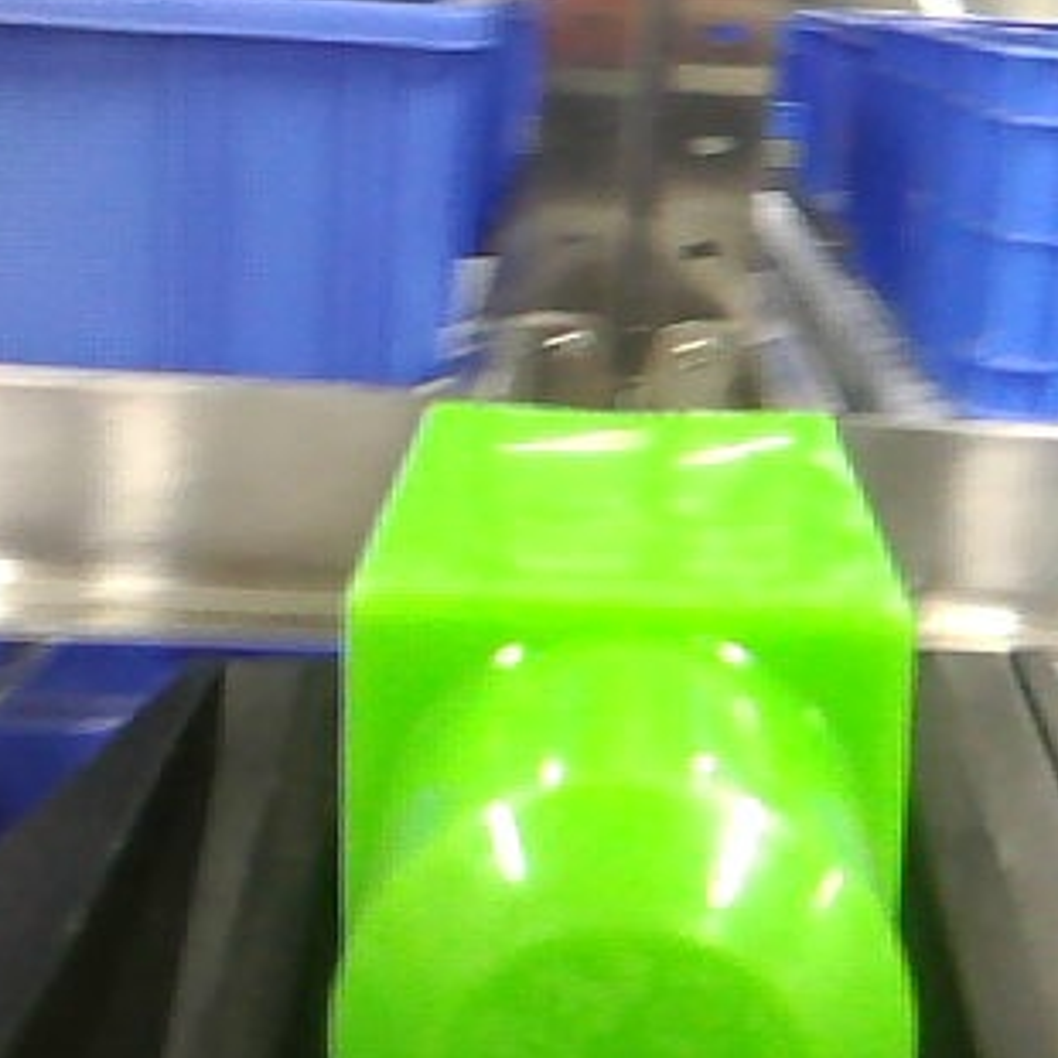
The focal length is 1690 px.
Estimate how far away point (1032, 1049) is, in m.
0.076
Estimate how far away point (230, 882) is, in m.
0.095
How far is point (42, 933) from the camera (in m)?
0.079
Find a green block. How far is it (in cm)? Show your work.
Pixel: (626, 636)
Endpoints: (342, 791), (906, 791)
Size in pixels = 906 - 342 = 564 px
Physical size: about 3.1 cm
Distance from the camera = focal length * physical size / size in pixels = 1690 * 3.1 / 564 = 9.3 cm
